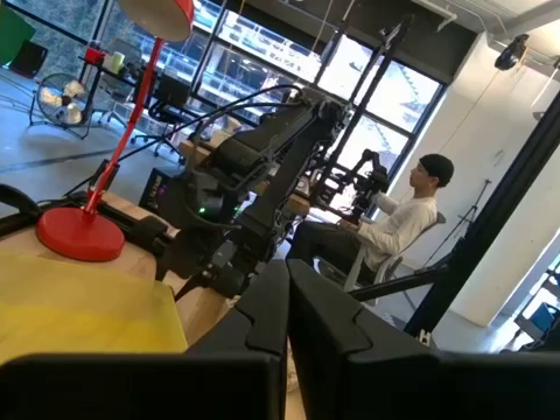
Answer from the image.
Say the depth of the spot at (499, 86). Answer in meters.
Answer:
Somewhere near 4.580 meters.
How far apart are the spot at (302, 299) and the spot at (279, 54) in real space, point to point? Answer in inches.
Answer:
That's roughly 191.7 inches.
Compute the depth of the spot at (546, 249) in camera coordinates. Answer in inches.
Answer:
Its depth is about 172.9 inches.
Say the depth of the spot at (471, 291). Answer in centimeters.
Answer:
The camera is 460.1 centimeters from the spot at (471, 291).
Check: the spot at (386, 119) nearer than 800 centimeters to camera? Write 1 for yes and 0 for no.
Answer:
1
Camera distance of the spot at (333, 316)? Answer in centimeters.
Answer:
The spot at (333, 316) sits about 7.1 centimeters away.
